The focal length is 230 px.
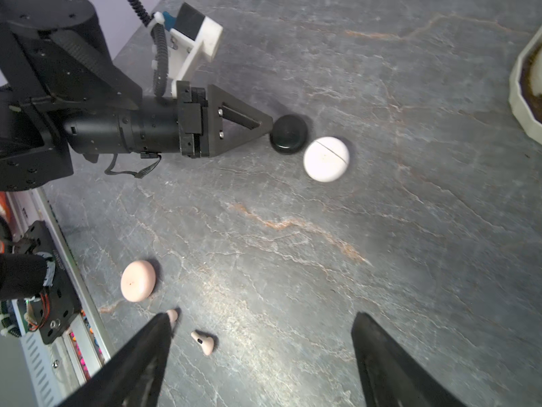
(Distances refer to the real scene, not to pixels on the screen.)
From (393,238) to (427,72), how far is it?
183 mm

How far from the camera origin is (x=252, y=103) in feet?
1.076

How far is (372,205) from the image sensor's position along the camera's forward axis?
0.827ft

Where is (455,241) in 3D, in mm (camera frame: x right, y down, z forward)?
(172, 33, 225)

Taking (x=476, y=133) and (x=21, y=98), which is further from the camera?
(x=476, y=133)

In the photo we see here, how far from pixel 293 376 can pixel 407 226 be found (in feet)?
0.599

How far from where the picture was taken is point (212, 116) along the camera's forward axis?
0.717 feet

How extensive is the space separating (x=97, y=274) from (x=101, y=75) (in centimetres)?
29.8

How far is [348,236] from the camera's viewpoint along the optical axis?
25.2 cm

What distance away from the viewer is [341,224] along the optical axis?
0.256 meters

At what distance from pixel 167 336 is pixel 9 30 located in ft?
0.639

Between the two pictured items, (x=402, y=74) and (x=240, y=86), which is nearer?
(x=402, y=74)

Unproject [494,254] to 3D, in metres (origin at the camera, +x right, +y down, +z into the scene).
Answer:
(0.198, 0.042, 0.215)

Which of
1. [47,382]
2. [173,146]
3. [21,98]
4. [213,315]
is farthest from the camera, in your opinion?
[47,382]

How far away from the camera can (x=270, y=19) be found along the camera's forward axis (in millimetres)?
356

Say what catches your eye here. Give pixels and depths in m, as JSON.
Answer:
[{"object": "pink case", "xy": [138, 280], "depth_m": 0.291}]

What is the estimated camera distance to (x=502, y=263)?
0.212m

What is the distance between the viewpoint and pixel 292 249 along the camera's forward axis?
26.4 centimetres
